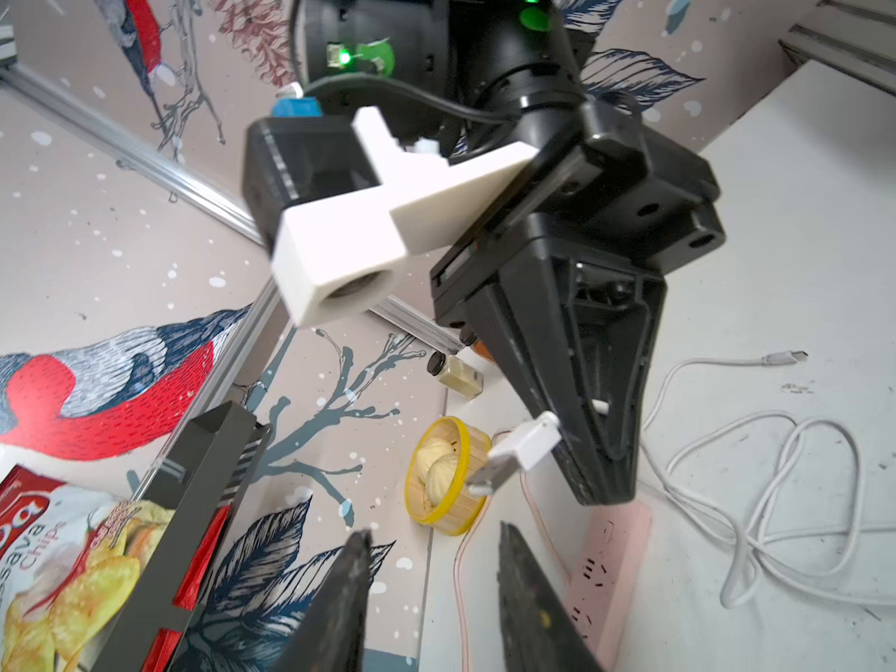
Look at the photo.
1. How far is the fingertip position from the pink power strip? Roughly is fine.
around 34 centimetres
